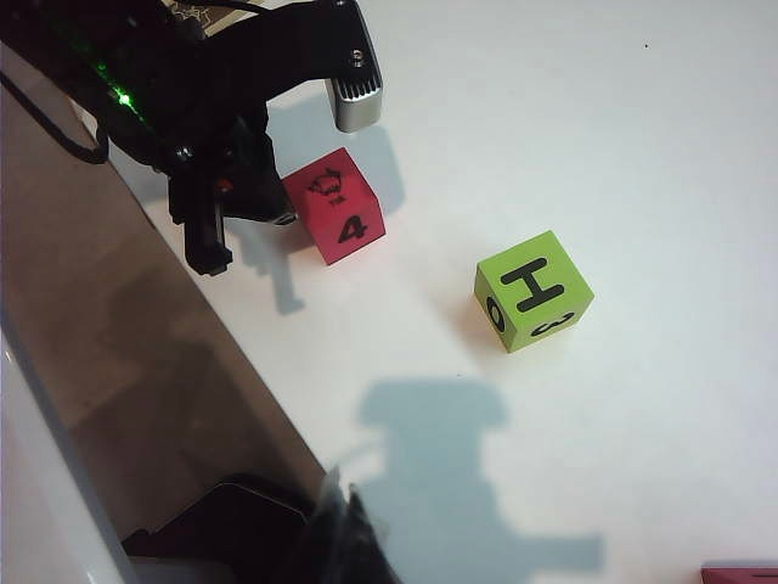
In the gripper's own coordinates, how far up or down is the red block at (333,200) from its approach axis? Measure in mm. 59 mm down
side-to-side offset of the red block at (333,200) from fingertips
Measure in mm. 38 mm to the left
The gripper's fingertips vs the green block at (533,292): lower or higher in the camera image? lower
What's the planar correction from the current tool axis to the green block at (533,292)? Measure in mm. 86 mm to the right and 92 mm down
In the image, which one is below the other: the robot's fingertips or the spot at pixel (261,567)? the spot at pixel (261,567)
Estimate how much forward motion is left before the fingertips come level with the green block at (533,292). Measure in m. about 0.220 m
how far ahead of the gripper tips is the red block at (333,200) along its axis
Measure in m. about 0.280 m
